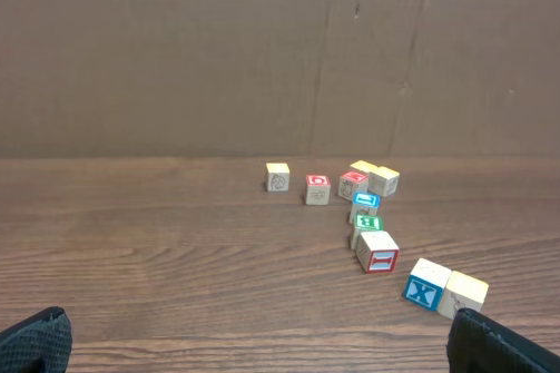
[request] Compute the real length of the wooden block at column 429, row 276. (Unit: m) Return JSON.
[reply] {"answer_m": 0.040}
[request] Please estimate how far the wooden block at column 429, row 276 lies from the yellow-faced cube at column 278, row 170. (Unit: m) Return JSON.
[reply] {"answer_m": 0.237}
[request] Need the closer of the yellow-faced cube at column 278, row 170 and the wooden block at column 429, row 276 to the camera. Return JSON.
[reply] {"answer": "wooden block"}
